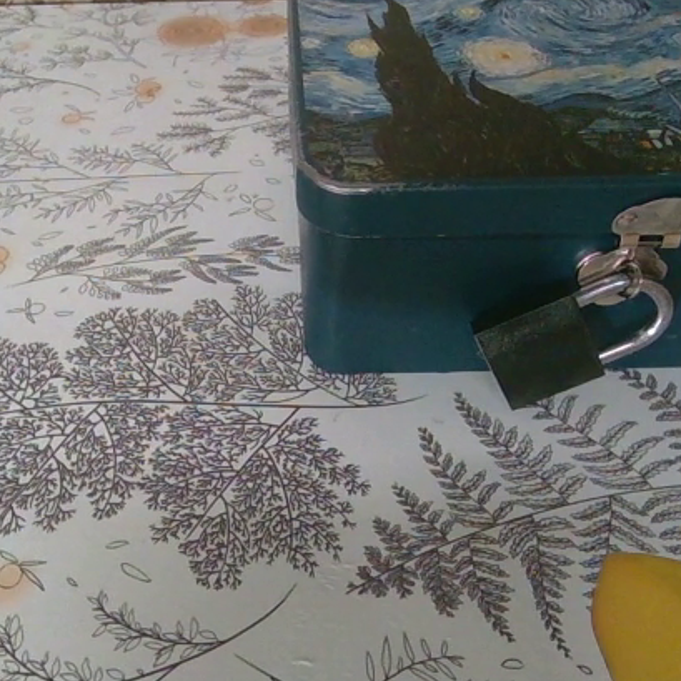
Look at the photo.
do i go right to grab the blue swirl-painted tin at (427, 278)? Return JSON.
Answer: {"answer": true}
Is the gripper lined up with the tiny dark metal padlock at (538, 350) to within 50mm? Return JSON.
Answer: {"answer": false}
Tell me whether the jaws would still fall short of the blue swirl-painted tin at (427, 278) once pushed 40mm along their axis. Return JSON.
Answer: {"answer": true}
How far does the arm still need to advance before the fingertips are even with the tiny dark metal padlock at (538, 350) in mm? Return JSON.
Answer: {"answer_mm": 95}
